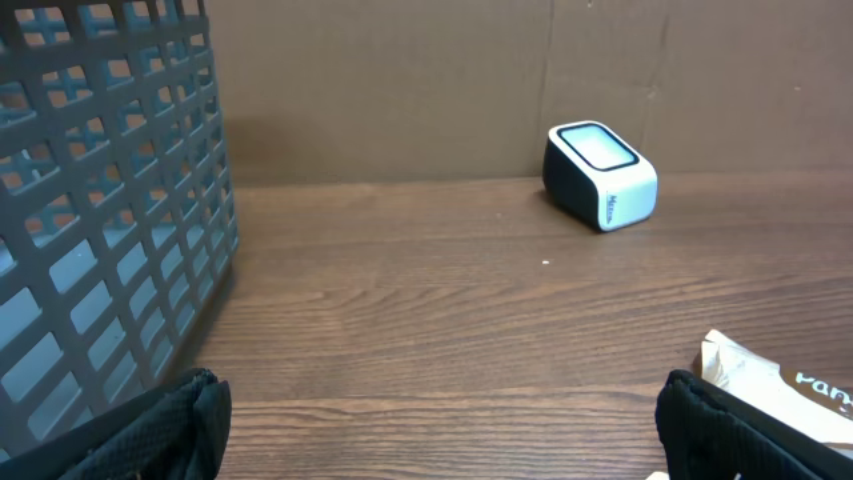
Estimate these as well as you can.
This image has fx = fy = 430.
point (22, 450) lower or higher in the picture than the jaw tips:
Lower.
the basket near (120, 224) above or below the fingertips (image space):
Above.
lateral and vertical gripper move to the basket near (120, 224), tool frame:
Left by 16.4 cm and down by 2.1 cm.
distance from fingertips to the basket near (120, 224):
21.6 cm.
